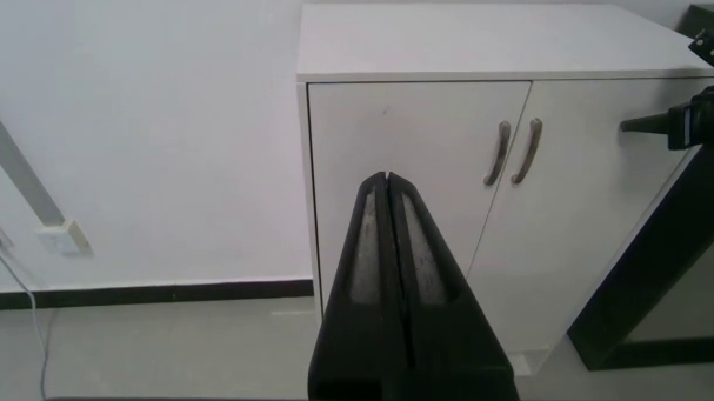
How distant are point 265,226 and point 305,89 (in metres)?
0.534

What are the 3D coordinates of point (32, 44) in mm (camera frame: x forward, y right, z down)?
(574, -484, -233)

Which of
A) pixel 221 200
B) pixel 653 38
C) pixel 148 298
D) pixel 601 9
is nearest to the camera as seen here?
pixel 653 38

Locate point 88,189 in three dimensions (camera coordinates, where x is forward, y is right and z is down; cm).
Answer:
(75.2, -52.5, -2.1)

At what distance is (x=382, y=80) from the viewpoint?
37.6cm

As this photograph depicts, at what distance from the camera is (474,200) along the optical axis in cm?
50.3

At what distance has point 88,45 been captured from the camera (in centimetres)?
58.1

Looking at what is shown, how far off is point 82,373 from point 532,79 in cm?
107.4

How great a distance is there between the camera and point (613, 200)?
20.54 inches

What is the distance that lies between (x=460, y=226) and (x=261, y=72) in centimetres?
39.5

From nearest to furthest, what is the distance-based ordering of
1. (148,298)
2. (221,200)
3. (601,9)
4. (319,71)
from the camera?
1. (319,71)
2. (601,9)
3. (221,200)
4. (148,298)

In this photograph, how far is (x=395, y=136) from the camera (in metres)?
0.422

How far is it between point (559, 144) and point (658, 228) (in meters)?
0.366

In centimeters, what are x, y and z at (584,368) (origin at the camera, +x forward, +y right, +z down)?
(92.1, 54.5, 40.4)

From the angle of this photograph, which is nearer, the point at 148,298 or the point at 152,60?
the point at 152,60

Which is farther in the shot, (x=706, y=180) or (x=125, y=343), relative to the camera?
(x=125, y=343)

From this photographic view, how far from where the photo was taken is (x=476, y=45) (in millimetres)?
442

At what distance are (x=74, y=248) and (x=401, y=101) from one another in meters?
0.817

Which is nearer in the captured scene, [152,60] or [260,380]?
[152,60]

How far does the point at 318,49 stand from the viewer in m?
0.411

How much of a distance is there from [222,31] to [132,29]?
0.131 metres

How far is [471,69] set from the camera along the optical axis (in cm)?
38.5

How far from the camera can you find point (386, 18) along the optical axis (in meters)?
0.515
